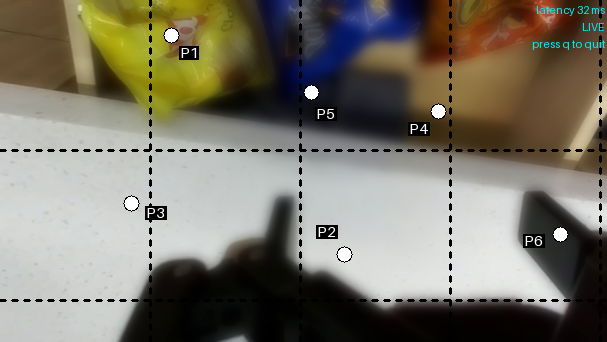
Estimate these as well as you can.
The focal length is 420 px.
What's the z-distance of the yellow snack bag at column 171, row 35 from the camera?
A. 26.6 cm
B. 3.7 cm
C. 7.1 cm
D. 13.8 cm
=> A. 26.6 cm
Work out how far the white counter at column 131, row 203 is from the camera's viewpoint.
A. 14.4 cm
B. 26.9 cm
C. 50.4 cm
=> B. 26.9 cm
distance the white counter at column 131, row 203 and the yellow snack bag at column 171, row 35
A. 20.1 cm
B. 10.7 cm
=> B. 10.7 cm
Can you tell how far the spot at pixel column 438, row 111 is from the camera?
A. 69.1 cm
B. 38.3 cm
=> B. 38.3 cm
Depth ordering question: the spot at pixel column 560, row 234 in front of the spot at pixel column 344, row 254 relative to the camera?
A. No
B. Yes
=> B. Yes
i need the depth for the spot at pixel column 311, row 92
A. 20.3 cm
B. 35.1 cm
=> B. 35.1 cm
